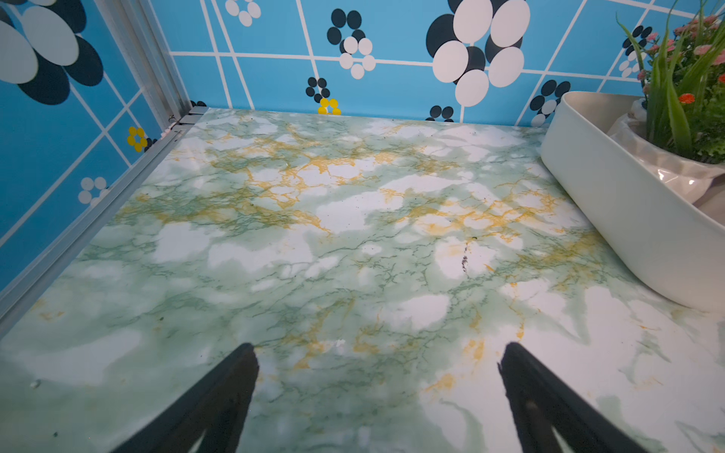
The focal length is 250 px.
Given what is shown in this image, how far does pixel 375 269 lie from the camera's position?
0.706 feet

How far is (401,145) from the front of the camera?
1.168ft

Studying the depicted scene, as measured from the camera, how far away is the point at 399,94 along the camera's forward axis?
410 mm

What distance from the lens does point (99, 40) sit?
0.292 m

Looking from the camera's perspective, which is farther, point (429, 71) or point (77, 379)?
point (429, 71)

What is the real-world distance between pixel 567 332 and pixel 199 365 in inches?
10.15

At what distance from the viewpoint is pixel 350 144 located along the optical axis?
346 mm

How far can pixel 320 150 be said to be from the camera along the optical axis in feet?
1.076

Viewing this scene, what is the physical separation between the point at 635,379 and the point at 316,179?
306 millimetres

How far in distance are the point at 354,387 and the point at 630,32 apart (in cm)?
57.2

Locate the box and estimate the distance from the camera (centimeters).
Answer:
(612, 204), 24.2 centimeters

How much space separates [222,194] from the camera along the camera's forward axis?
0.259m

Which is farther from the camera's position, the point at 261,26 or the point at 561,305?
the point at 261,26

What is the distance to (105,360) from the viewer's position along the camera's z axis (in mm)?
154

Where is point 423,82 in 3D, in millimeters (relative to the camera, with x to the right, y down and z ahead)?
(79, -194, 402)

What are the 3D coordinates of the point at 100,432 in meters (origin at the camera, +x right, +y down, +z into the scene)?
(-0.143, 0.108, 0.133)

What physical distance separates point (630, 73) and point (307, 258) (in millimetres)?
573

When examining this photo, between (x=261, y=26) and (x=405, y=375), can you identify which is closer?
(x=405, y=375)
